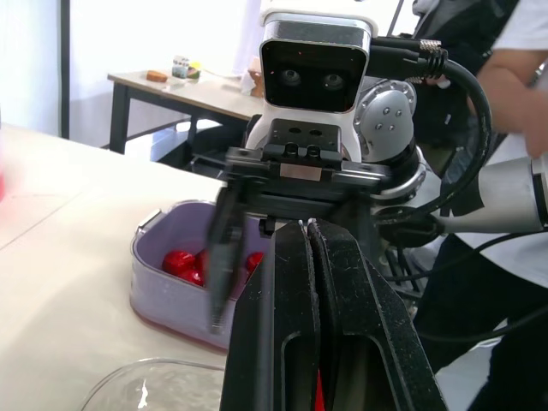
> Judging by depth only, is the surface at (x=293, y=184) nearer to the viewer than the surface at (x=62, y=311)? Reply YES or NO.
YES.
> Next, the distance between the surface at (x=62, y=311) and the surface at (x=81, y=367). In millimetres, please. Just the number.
67
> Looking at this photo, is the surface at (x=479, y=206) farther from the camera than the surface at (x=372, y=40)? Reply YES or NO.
YES.
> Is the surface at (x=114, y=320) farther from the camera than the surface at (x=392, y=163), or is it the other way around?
surface at (x=114, y=320)
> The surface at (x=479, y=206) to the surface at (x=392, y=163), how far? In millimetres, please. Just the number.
93
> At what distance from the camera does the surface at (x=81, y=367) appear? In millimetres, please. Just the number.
263
